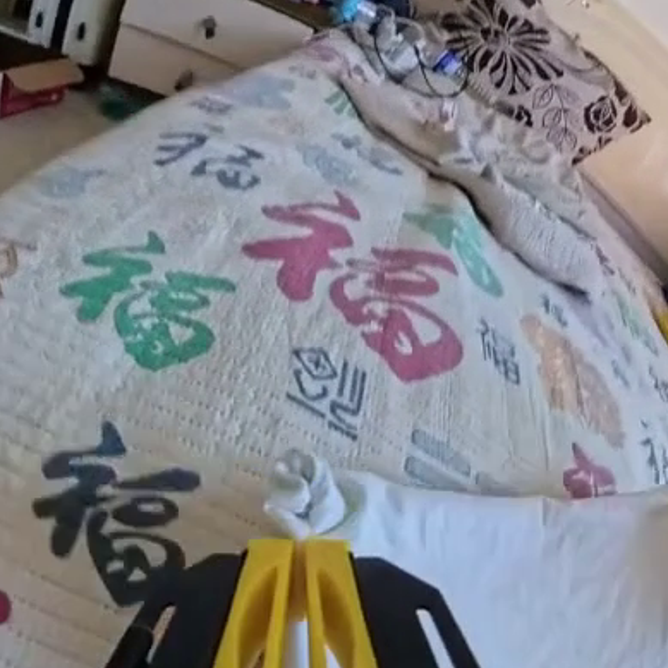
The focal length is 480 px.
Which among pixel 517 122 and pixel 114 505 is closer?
pixel 114 505

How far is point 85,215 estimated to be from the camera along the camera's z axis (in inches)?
15.94

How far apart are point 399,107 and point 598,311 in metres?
0.581

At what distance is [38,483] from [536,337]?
0.659 m

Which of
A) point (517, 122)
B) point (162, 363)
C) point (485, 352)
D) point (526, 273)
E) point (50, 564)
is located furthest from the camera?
point (517, 122)

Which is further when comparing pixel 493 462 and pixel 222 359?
pixel 493 462

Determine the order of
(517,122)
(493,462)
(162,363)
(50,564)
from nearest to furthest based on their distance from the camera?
1. (50,564)
2. (162,363)
3. (493,462)
4. (517,122)

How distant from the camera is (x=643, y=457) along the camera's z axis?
675 millimetres

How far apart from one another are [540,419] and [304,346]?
1.029 ft

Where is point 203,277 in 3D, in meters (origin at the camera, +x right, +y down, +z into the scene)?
(-0.108, -0.052, 0.411)

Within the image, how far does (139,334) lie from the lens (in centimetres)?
34.1

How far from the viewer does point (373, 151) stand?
0.837 meters

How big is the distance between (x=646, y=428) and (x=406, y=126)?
709mm

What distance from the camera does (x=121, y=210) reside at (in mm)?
429

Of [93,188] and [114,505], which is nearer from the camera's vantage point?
[114,505]

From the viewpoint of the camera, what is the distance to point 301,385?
37.1 centimetres

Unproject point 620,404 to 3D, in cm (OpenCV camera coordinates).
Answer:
(48.4, 8.2, 74.4)

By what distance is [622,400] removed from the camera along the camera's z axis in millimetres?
763

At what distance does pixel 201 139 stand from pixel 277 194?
12.7cm

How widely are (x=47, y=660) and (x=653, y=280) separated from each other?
6.971 feet

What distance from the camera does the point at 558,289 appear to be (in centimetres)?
90.4

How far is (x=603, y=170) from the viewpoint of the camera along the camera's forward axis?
1.864m

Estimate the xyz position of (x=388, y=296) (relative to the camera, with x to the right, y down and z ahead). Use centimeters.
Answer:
(5.8, -4.1, 52.7)
